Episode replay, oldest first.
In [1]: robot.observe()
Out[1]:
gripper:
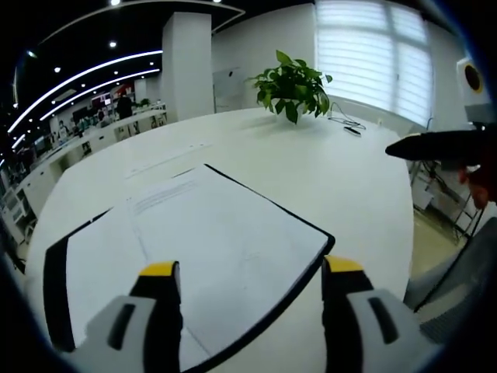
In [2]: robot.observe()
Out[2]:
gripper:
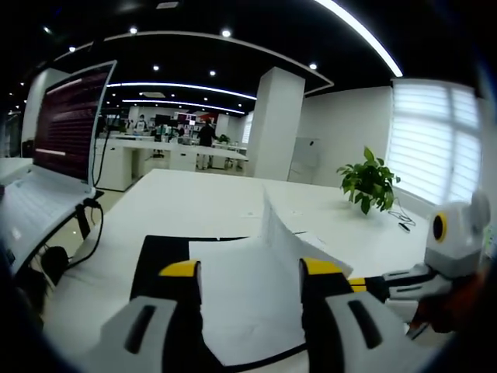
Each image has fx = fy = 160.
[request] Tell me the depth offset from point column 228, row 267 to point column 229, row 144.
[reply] The distance from the camera to point column 229, row 144 exceeds that to point column 228, row 267 by 524.7 cm.
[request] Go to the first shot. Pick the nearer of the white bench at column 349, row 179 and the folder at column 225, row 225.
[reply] Of the white bench at column 349, row 179 and the folder at column 225, row 225, the camera is closer to the folder.
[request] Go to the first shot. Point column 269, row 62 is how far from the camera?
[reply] From the lens, point column 269, row 62 is about 220.5 cm away.
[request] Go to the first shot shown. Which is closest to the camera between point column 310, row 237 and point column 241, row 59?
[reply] In the depth comparison of point column 310, row 237 and point column 241, row 59, the closer one is point column 310, row 237.
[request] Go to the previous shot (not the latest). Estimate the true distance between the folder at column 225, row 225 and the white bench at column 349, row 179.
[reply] Measured point to point, the folder at column 225, row 225 and the white bench at column 349, row 179 are 28.7 cm apart.
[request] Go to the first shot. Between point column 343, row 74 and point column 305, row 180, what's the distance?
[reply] distance from point column 343, row 74 to point column 305, row 180 is roughly 222.1 cm
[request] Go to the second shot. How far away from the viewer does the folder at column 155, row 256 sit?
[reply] Looking through the camera, the folder at column 155, row 256 is about 27.3 cm away.
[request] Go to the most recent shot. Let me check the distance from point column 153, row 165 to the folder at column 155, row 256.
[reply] The direct distance between point column 153, row 165 and the folder at column 155, row 256 works out to 427.7 cm.
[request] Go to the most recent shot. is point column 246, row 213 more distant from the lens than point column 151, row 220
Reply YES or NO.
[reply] YES
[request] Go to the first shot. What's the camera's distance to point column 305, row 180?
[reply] The distance between the lens and point column 305, row 180 is 31.5 cm.
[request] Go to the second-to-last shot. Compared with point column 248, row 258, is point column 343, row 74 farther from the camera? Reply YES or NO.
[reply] YES
